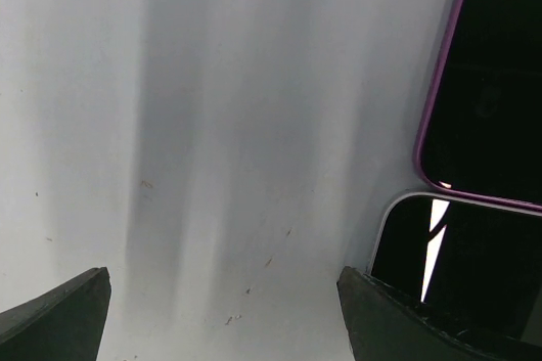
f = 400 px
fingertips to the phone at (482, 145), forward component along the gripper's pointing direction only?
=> 16 mm.
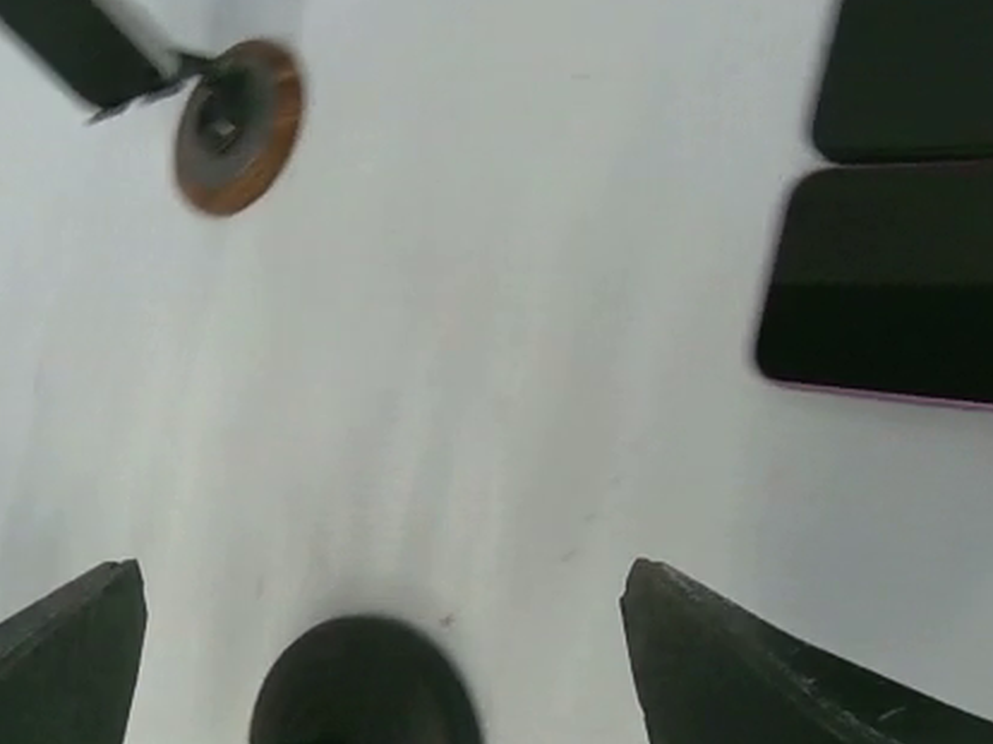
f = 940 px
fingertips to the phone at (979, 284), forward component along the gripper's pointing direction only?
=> 123 mm.
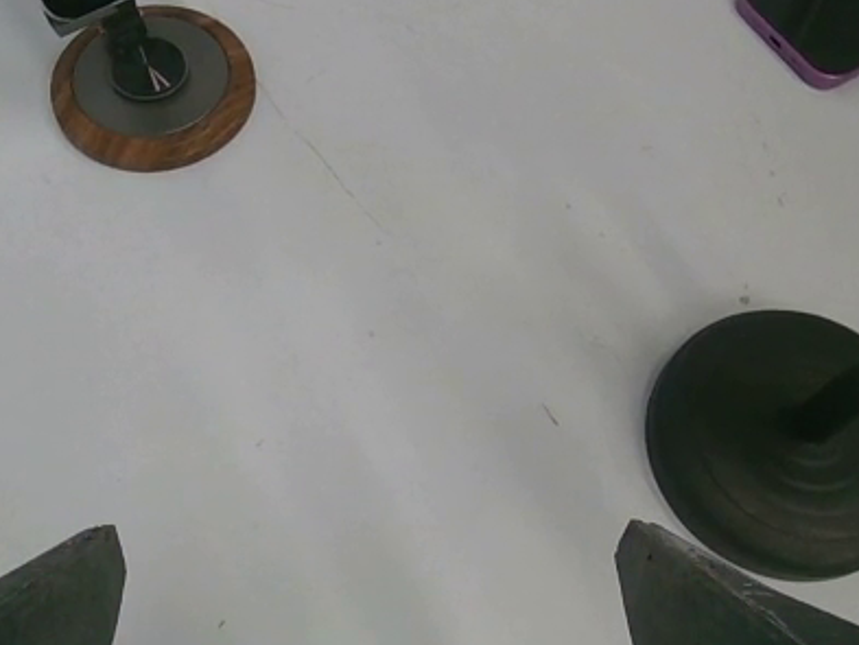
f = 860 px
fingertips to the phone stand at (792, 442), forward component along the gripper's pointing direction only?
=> 128 mm.
